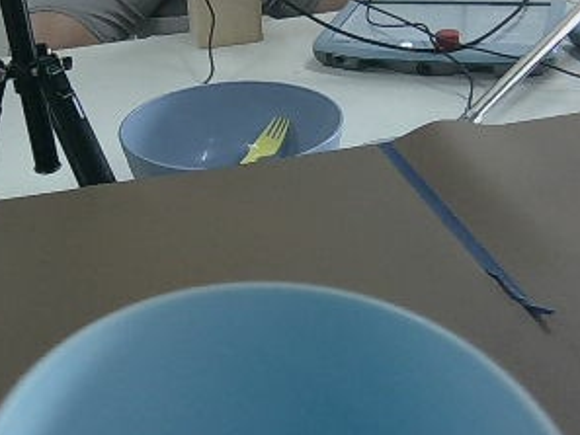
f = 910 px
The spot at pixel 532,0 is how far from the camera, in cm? Estimated at 124.6 cm.
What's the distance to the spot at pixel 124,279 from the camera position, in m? 0.565 m or so.
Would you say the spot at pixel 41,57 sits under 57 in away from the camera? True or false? True
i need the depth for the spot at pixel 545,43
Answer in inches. 42.0 in.
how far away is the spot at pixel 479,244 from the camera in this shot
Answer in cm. I'd say 58.4 cm.
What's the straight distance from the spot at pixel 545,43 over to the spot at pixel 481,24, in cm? approx 14.2 cm
